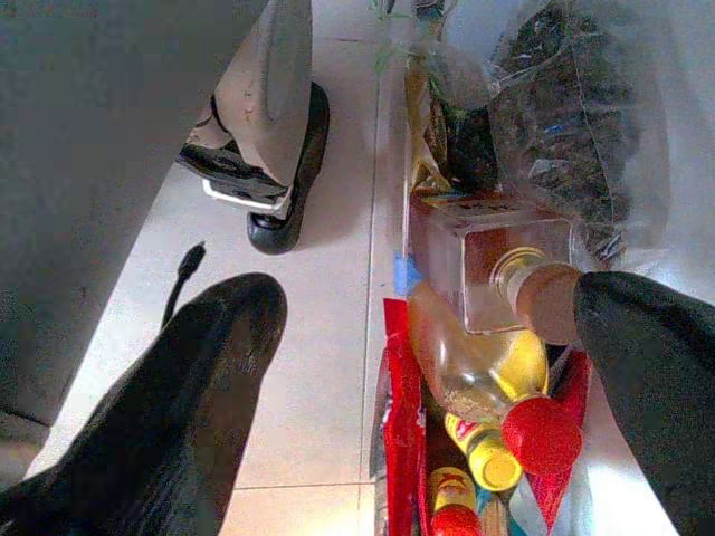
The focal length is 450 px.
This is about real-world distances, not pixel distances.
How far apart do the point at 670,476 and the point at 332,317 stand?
577 millimetres

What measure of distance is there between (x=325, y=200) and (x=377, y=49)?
0.203 metres

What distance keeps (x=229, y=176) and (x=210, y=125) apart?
8.4cm

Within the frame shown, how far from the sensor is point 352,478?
721 mm

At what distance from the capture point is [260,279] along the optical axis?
9.2 centimetres

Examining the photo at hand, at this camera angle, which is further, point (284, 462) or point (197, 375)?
point (284, 462)

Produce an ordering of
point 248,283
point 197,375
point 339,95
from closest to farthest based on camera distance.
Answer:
1. point 197,375
2. point 248,283
3. point 339,95

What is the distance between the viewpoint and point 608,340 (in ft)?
0.293

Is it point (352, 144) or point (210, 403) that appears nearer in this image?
point (210, 403)

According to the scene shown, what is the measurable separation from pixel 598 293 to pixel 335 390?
61.5cm

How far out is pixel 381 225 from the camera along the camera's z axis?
62.1 cm

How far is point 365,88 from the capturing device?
585 millimetres

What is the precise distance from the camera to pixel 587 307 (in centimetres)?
9.6

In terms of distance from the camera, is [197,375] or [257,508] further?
[257,508]

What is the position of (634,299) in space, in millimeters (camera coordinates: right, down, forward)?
(50, 7, 82)

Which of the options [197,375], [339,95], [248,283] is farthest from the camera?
[339,95]

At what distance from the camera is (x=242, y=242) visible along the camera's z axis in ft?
1.980

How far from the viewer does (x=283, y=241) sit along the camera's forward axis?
1.787 feet

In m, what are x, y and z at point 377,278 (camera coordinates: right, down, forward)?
(0.027, 0.022, 0.637)

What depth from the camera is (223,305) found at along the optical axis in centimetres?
7.7

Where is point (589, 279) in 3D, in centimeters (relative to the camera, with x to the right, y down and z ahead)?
(4.9, 0.4, 9.6)

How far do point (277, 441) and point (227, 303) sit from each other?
26.56 inches
